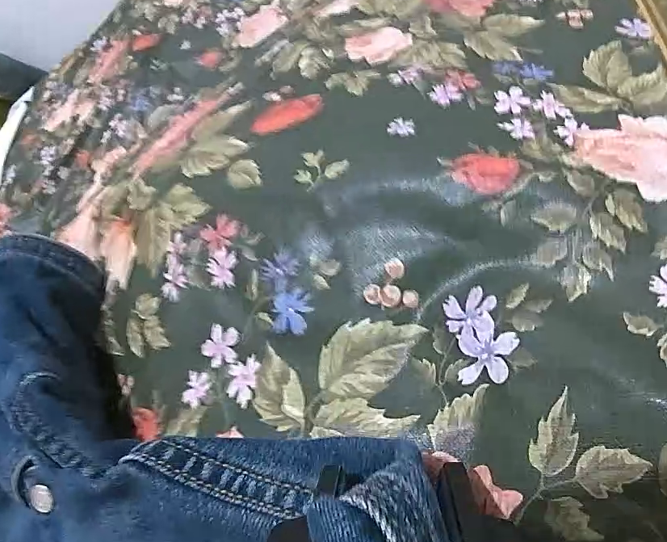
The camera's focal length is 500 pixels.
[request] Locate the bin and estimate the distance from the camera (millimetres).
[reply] The camera can't see the bin from here.
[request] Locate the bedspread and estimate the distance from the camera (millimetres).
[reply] <466, 208>, 144 millimeters
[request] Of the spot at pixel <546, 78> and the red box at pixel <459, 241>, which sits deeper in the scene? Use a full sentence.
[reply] I can't tell, because I don't see any red box.
